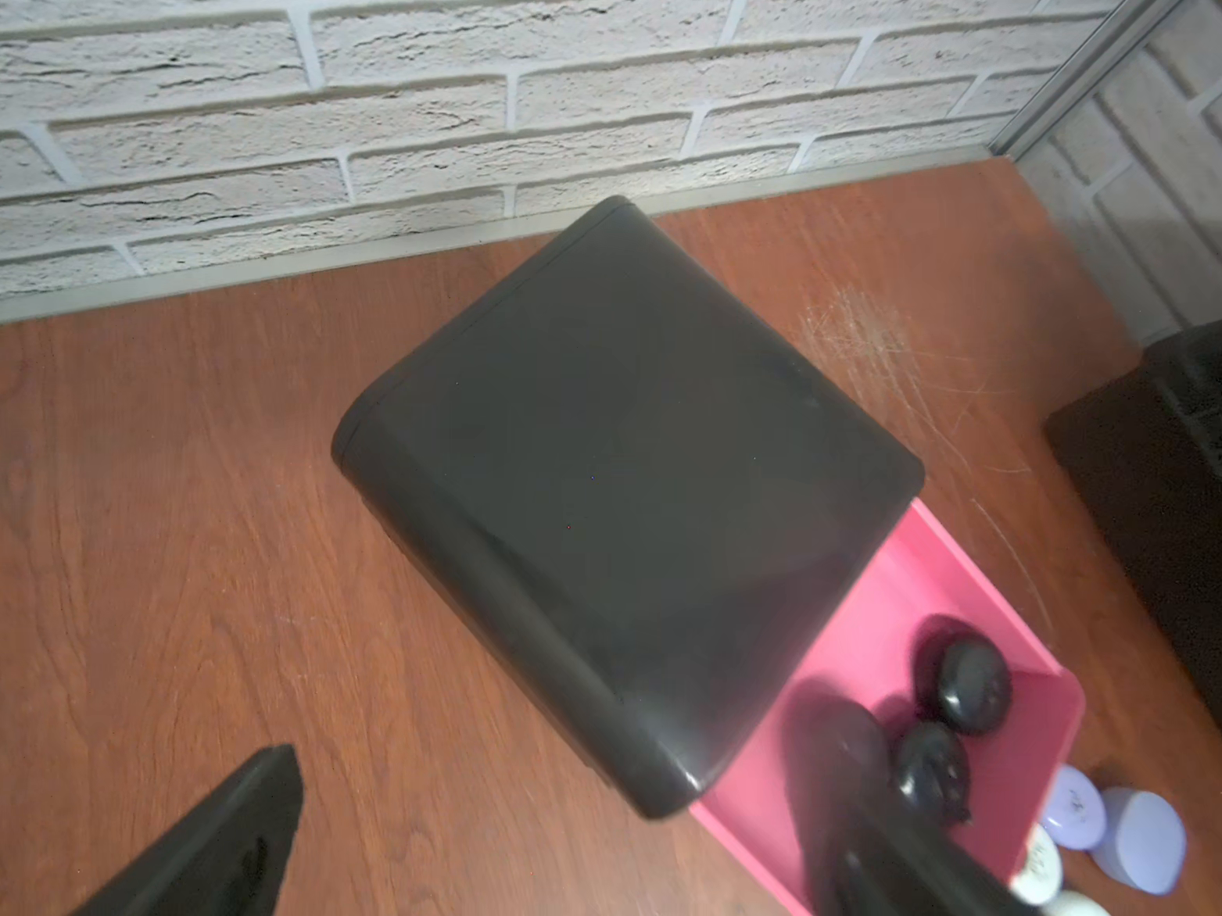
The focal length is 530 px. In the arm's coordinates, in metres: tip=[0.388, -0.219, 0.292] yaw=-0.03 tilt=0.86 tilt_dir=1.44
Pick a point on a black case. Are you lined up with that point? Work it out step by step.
Black case: pixel (642, 494)
Where the gripper would land if lowered straight down: (505, 705)
Gap right in the picture ≈ 0.048 m
Gap up in the picture ≈ 0.078 m
Picture right, in the arm's axes = (cos(yaw), sin(yaw)) = (cos(-0.03), sin(-0.03)) = (1.000, -0.030)
Picture up, in the arm's axes = (-sin(yaw), cos(yaw)) = (0.030, 1.000)
Move = gap right × picture right + gap up × picture up = 0.048 × (1.000, -0.030) + 0.078 × (0.030, 1.000) = (0.050, 0.077) m
Target = tip + move = (0.388, -0.219) + (0.050, 0.077) = (0.438, -0.142) m
Length of the move = √(0.050² + 0.077²) = 0.092 m
Lined up (within 0.02 m)? 0.092 ≥ 0.02, so no
